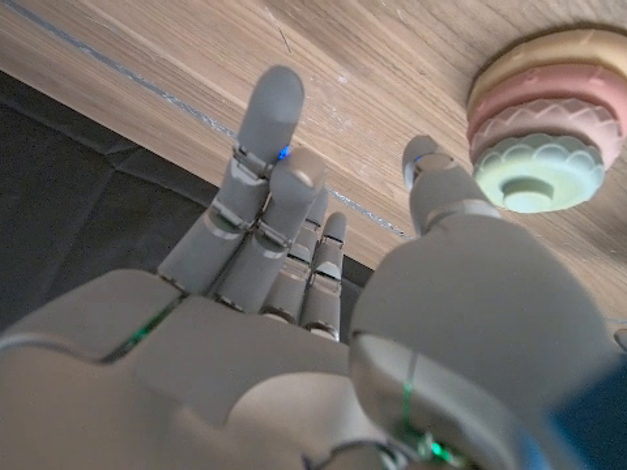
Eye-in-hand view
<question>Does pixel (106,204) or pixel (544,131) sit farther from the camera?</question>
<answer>pixel (106,204)</answer>
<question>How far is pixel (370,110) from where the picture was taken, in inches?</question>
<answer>about 11.0 inches</answer>
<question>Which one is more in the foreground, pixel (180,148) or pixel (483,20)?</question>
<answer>pixel (483,20)</answer>
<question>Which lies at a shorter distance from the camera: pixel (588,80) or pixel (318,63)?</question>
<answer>pixel (588,80)</answer>
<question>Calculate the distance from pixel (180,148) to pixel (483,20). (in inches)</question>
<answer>about 19.0 inches</answer>
